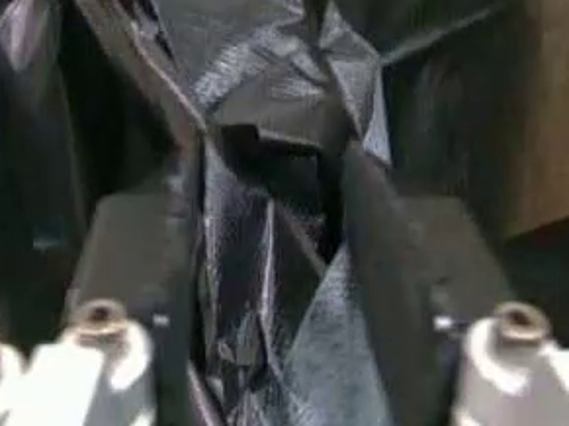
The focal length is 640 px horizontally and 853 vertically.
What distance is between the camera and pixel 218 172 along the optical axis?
12.3 centimetres

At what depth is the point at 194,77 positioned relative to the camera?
0.128 meters

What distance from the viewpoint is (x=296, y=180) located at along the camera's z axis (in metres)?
0.128

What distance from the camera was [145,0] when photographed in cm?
13.0
